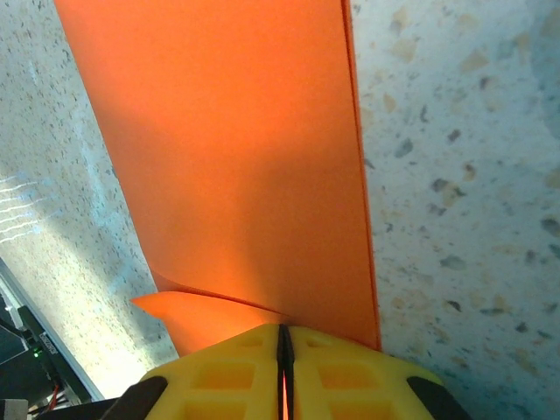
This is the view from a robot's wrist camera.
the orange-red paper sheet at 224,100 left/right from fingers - 15 mm left
